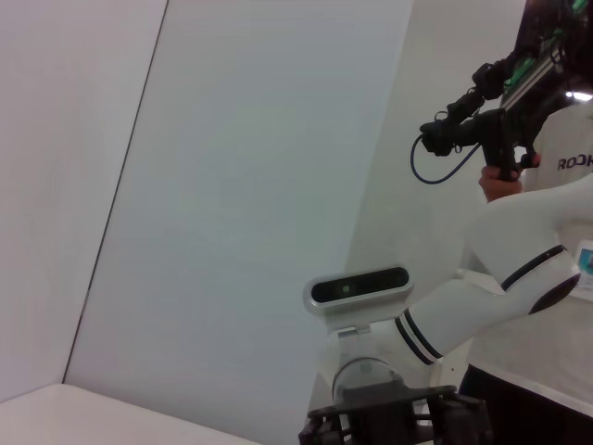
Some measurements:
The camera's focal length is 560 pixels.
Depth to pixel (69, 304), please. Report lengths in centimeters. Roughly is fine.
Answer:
Maybe 86cm.
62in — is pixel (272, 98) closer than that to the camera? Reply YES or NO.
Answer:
YES
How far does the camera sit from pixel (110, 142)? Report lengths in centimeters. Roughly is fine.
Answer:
Roughly 87cm.
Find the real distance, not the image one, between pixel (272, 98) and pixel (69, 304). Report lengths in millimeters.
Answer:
I get 451mm.
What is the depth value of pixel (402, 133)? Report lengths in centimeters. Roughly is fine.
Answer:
About 193cm.
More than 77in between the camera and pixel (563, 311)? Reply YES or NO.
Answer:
NO
